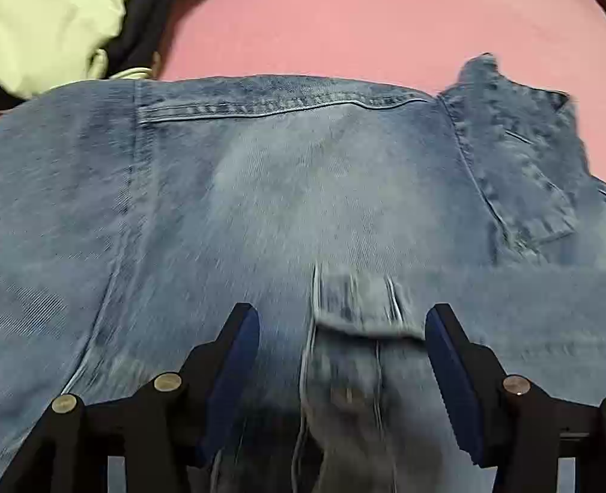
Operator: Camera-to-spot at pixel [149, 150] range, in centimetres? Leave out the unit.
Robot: 19.4
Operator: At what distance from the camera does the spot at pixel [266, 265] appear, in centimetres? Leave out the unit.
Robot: 18.8
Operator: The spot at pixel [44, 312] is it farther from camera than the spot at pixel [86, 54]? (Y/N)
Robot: N
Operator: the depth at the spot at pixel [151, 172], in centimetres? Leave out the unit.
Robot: 19.1
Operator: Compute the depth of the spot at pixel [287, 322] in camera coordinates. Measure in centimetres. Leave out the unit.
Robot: 17.9
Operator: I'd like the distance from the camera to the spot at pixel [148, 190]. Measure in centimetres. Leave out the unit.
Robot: 18.8
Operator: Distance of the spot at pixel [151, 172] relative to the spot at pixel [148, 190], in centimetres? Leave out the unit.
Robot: 1.1
